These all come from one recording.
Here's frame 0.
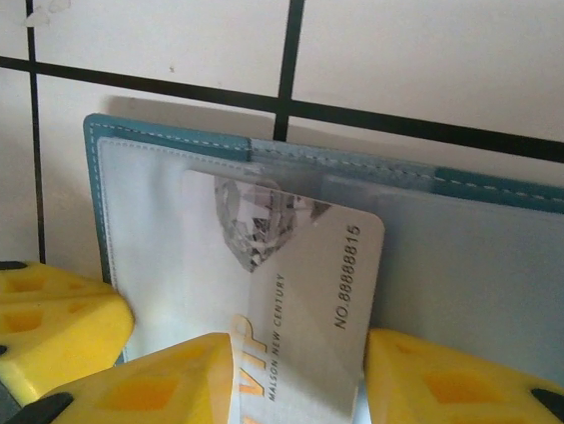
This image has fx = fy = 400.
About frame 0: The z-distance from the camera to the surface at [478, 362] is 7.2 cm.
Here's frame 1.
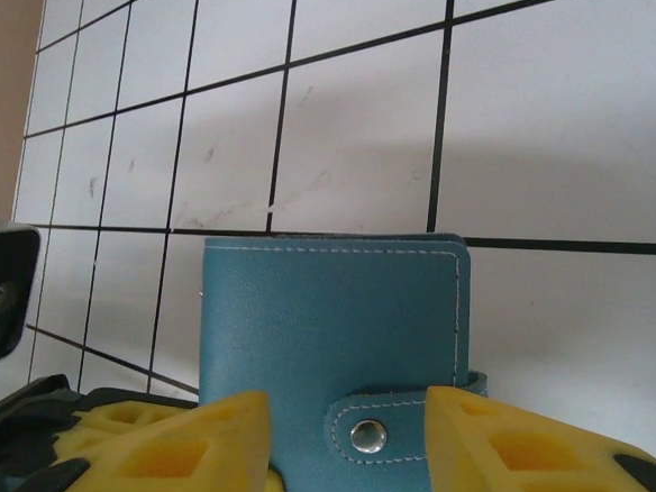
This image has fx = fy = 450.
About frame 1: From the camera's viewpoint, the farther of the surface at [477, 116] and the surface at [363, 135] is the surface at [363, 135].
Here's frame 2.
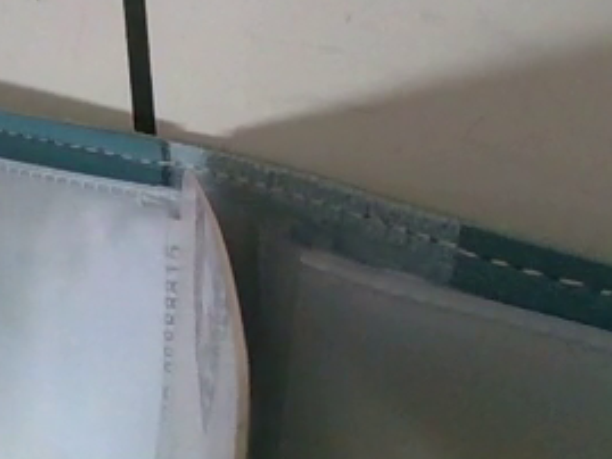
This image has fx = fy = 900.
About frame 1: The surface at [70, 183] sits 42.3 cm from the camera.
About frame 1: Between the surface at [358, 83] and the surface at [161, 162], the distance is 17.4 cm.
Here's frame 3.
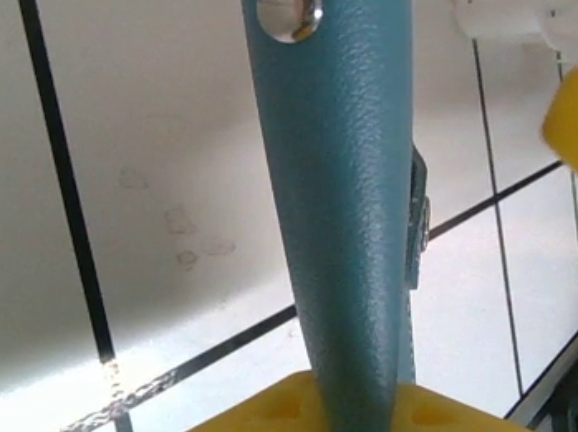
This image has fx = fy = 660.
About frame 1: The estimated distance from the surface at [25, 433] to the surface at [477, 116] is 19.9 cm.
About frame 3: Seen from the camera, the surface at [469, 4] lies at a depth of 26.1 cm.
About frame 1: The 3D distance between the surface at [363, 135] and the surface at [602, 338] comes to 13.7 cm.
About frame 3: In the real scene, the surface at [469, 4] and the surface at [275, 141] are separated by 22.5 cm, point to point.
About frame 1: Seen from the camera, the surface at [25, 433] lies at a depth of 13.5 cm.
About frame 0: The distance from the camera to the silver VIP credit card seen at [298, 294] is 9.4 cm.
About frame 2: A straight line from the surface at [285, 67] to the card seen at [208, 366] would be 3.6 cm long.
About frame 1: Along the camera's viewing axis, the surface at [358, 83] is 22.8 cm out.
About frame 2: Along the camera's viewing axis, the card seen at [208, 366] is 10.7 cm out.
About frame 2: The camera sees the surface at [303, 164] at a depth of 10.3 cm.
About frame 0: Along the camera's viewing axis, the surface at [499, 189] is 8.0 cm out.
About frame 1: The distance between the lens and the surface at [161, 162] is 33.1 cm.
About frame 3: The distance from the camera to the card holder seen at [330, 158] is 6.2 cm.
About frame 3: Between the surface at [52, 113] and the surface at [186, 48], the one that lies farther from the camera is the surface at [186, 48].
